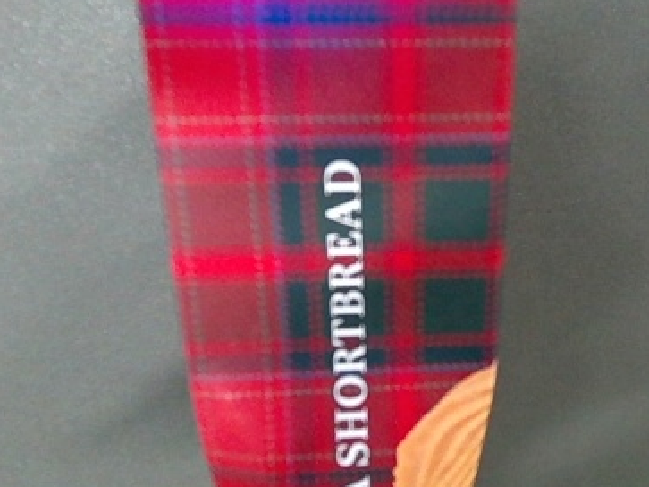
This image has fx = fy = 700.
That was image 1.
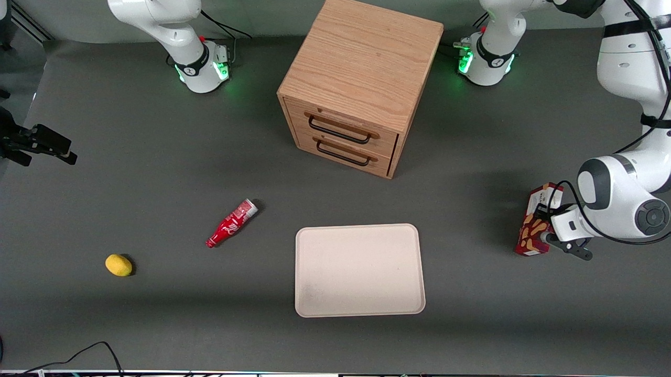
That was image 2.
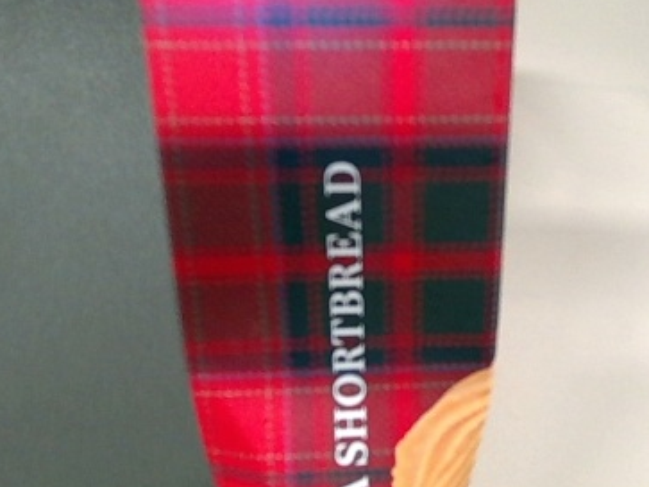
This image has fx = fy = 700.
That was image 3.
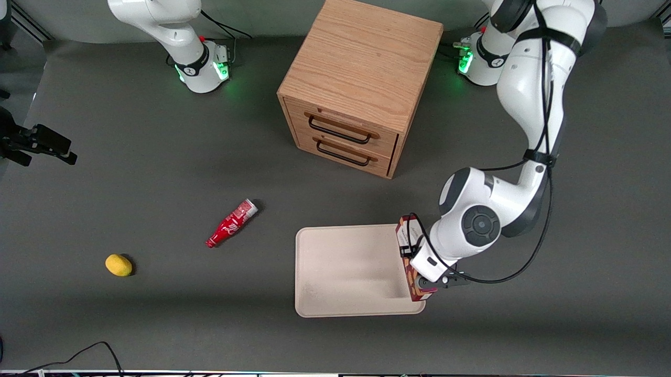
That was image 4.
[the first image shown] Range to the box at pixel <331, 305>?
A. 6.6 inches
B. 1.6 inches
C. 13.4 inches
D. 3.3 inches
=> D
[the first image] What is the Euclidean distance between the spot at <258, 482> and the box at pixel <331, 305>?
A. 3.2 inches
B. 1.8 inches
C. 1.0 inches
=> C
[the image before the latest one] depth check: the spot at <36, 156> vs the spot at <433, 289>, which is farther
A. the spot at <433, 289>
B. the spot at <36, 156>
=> B
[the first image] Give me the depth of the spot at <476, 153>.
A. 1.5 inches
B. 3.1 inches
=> B
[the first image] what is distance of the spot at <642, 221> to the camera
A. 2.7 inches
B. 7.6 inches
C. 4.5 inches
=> B
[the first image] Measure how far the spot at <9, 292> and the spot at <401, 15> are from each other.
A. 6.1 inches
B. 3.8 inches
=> A
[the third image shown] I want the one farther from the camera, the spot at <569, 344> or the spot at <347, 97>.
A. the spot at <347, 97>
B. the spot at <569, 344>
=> B
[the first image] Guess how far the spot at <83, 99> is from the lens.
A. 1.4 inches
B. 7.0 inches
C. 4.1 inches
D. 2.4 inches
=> B
